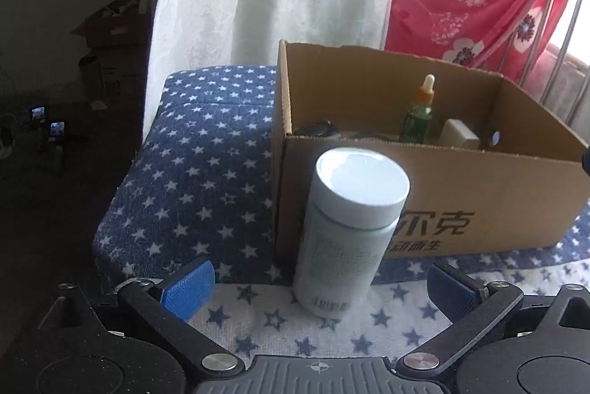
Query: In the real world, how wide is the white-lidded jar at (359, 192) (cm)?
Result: 4.4
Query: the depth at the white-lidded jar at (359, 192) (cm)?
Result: 15.4
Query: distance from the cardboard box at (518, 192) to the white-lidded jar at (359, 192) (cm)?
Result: 14.6
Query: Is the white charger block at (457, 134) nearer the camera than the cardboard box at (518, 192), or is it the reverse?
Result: cardboard box
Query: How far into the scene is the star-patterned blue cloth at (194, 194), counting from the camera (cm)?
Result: 27.6
